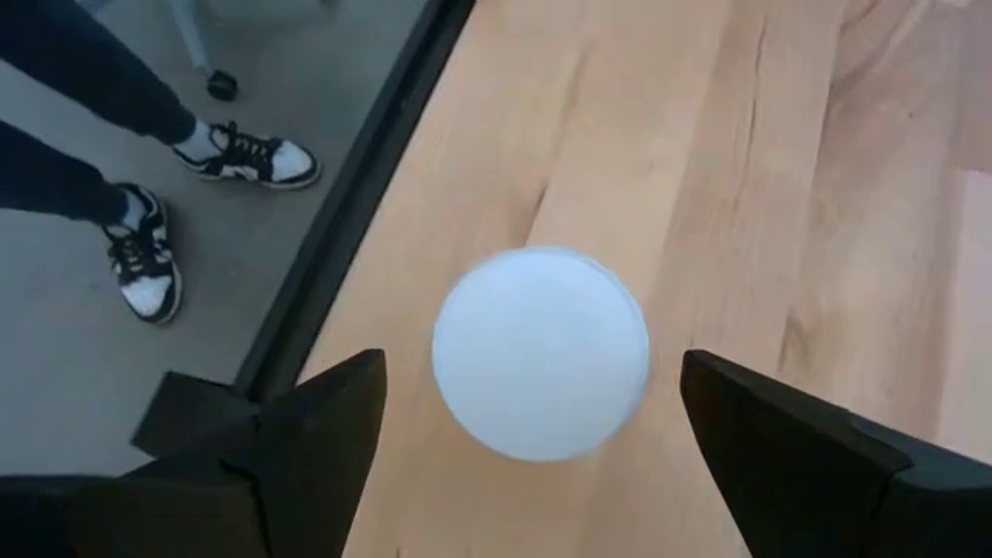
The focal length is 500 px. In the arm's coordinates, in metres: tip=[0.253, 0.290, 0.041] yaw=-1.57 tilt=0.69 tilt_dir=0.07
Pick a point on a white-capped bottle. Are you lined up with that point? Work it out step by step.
White-capped bottle: at (541, 355)
Spot straight below the gripper: (539, 367)
Error right in the image ~ 0.001 m
Error up in the image ~ 0.001 m
Image right, in the arm's axes = (cos(yaw), sin(yaw)) = (cos(-1.57), sin(-1.57)) = (0.001, -1.000)
Image up, in the arm's axes = (-sin(yaw), cos(yaw)) = (1.000, 0.001)
Move = error right * image right + error up * image up = 0.001 * (0.001, -1.000) + 0.001 * (1.000, 0.001) = (0.001, -0.001) m
Target = tip + move = (0.253, 0.290) + (0.001, -0.001) = (0.254, 0.289) m
Distance to move = sqrt(0.001**2 + (-0.001)**2) = 0.001 m
Lined up (within 0.02 m)? 0.001 < 0.02, so yes
